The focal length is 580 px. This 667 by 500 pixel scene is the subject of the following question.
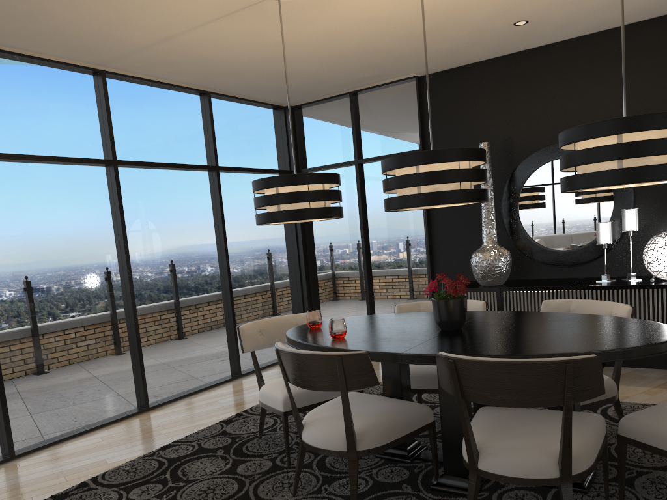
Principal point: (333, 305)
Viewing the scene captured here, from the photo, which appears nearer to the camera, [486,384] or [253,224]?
[486,384]

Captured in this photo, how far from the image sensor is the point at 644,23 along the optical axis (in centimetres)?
440

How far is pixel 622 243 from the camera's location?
186 inches

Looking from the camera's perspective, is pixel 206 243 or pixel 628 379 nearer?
pixel 628 379

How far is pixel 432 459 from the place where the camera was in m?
3.20

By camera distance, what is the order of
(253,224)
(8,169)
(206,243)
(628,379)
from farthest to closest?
(253,224) → (206,243) → (628,379) → (8,169)

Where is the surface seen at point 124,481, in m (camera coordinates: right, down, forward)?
(-1.21, 1.02, 3.32)

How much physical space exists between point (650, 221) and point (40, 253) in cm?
465

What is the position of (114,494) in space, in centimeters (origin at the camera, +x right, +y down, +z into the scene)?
(-120, 104, 315)

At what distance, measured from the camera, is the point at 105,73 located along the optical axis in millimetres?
4457

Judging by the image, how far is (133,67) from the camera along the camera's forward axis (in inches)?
175

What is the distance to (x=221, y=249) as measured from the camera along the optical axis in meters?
5.52

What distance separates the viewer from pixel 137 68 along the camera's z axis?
449 cm

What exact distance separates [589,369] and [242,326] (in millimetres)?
2151

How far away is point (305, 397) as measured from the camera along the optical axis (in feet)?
11.0

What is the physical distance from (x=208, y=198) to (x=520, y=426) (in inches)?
152

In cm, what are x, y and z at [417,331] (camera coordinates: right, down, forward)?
(45, 14, 308)

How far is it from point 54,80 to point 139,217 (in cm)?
116

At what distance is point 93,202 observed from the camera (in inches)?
175

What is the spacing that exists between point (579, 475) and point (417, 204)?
1.38 meters

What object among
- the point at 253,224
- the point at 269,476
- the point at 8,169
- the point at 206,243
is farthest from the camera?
the point at 253,224

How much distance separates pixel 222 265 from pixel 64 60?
214cm

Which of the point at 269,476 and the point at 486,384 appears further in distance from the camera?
the point at 269,476
